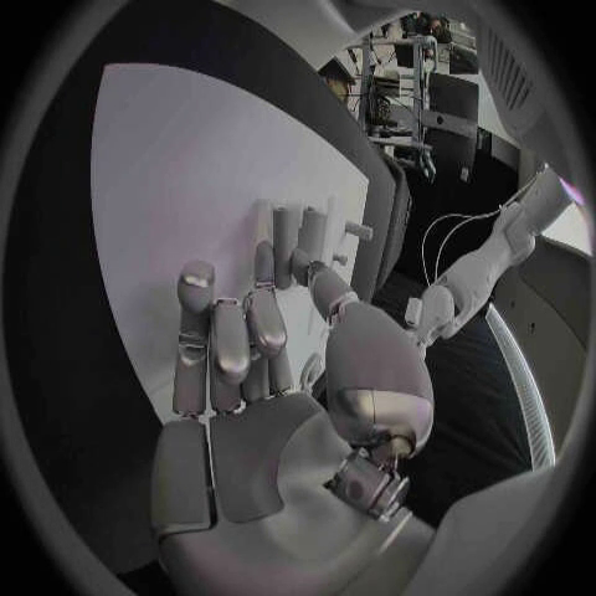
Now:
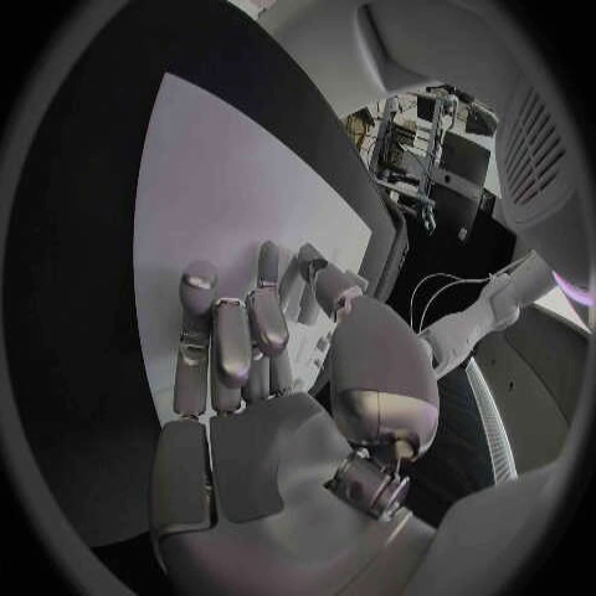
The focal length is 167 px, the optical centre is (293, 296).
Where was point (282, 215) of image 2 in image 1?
[263, 167]
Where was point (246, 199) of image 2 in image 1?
[218, 155]
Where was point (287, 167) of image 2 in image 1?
[259, 115]
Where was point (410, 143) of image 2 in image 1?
[395, 93]
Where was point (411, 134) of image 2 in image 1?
[395, 84]
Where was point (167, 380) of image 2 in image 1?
[165, 379]
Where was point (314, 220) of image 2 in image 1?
[302, 169]
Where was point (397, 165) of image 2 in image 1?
[387, 119]
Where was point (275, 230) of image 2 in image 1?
[257, 184]
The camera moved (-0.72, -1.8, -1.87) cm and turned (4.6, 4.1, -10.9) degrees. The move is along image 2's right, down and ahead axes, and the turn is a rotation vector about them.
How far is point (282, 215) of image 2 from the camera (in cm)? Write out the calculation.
Same point in image 1: (263, 167)
Lens distortion: too large to triangulate
Estimated depth ≈ 13.4 cm
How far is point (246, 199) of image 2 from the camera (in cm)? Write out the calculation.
Same point in image 1: (218, 155)
Lens distortion: too large to triangulate
Estimated depth ≈ 10.5 cm
